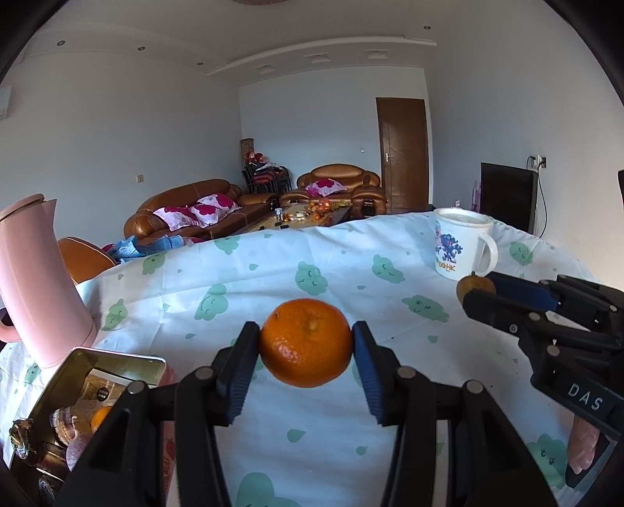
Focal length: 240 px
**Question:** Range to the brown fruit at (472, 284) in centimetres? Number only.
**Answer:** 12.0

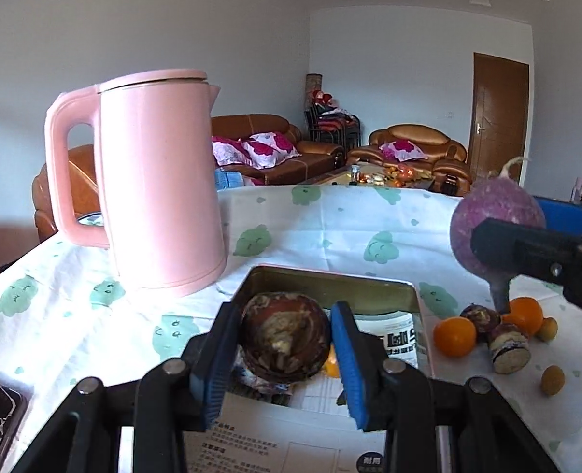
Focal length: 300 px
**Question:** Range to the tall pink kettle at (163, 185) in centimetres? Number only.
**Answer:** 25.5

